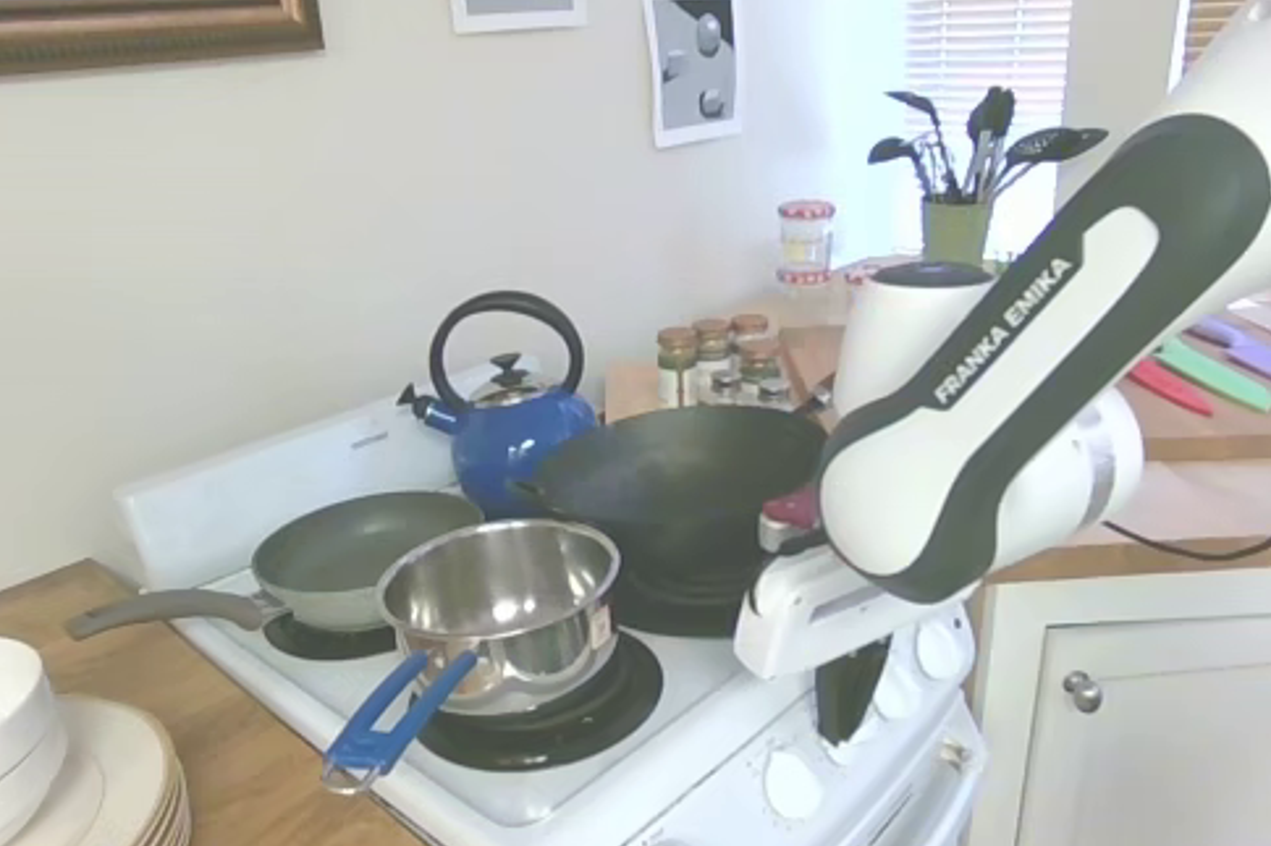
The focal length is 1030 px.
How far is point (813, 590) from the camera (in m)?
0.62
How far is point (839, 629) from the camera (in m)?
0.66
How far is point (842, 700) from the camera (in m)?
0.71
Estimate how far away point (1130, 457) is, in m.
0.52
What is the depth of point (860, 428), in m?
0.49
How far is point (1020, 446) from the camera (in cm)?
43.2
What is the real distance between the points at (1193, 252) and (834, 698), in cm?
42.8
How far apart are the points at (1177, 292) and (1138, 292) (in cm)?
1.3
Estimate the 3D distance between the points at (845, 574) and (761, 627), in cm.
6.1
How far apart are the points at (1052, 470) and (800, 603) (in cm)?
18.1
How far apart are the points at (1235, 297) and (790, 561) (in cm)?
29.5
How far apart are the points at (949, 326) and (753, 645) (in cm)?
22.7
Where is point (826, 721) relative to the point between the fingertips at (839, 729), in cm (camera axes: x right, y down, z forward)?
-1.1, -0.7, -0.6
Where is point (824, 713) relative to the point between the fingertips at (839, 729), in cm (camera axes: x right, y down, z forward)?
-1.3, -1.3, -0.7
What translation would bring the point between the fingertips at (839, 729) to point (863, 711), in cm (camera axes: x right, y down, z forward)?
1.3, -1.7, -1.5
